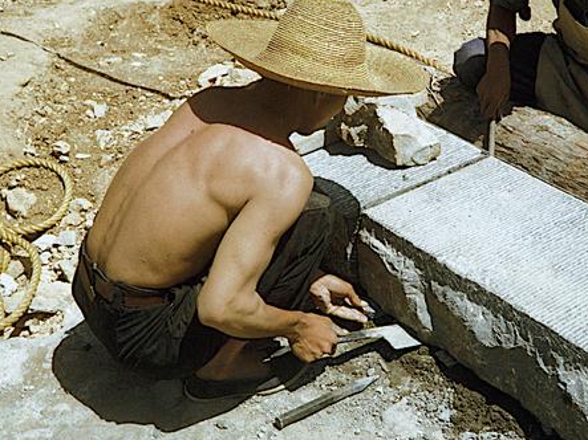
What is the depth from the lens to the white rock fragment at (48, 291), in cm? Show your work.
Opposite edges: (32, 300), (72, 300)
Real span parallel to the image plane ~ 18.5 cm
Span in pixels = 72 - 32 = 40 px
Focal length ~ 930 px
Depth = focal length * real span / span in pixels = 930 * 18.5 / 40 = 430.1 cm
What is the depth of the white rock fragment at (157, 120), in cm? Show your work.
Opposite edges: (141, 124), (172, 113)
Real span parallel to the image plane ~ 18.3 cm
Span in pixels = sqrt((172 - 141)**2 + (124 - 113)**2) = 33 px
Depth = focal length * real span / span in pixels = 930 * 18.3 / 33 = 515.7 cm
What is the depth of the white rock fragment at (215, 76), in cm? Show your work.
Opposite edges: (196, 78), (231, 71)
Real span parallel to the image plane ~ 21.7 cm
Span in pixels = sqrt((231 - 196)**2 + (78 - 71)**2) = 36 px
Depth = focal length * real span / span in pixels = 930 * 21.7 / 36 = 560.6 cm
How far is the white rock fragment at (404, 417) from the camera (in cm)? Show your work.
Opposite edges: (394, 403), (412, 439)
Real span parallel to the image plane ~ 13.5 cm
Span in pixels = sqrt((412 - 394)**2 + (439 - 403)**2) = 40 px
Depth = focal length * real span / span in pixels = 930 * 13.5 / 40 = 313.9 cm
